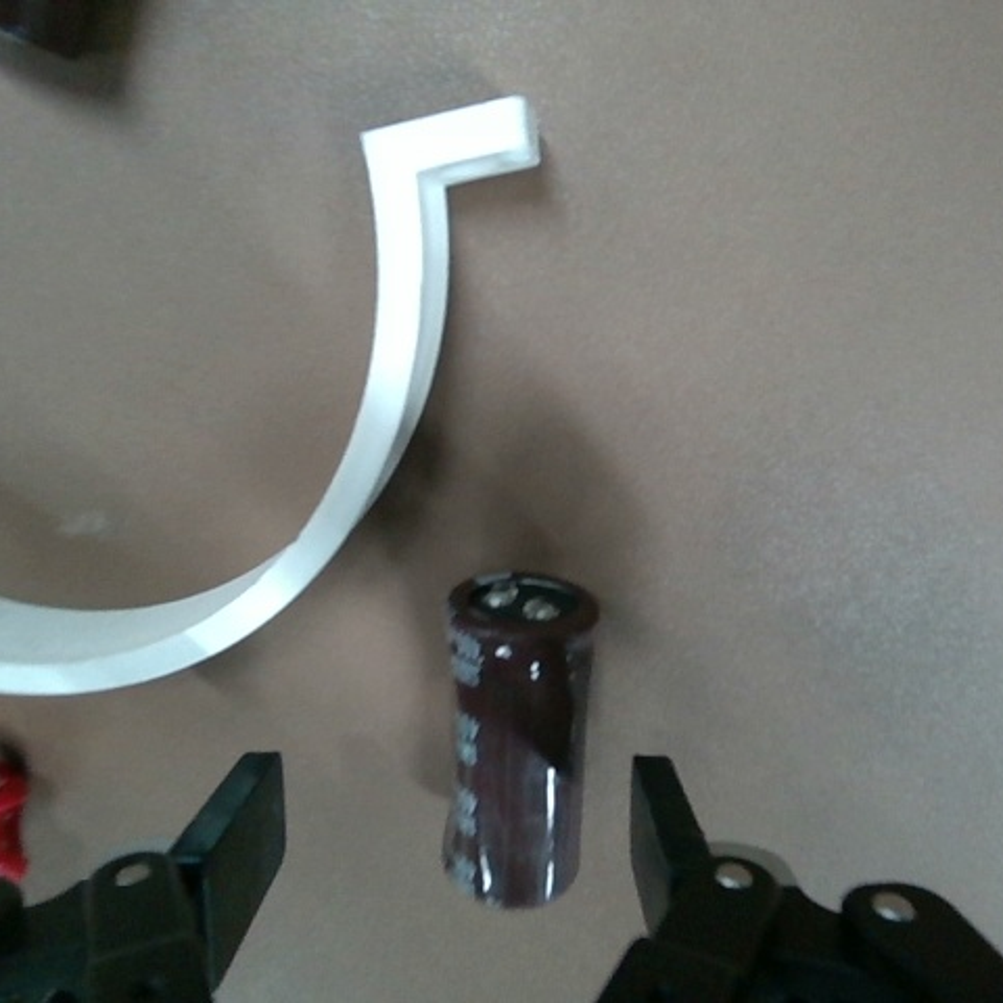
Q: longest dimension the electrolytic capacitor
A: ~66 mm.
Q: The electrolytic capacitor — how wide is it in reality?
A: ~25 mm.
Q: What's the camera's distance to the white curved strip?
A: ~140 mm.
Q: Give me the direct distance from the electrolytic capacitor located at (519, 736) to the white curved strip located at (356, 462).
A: ~58 mm.
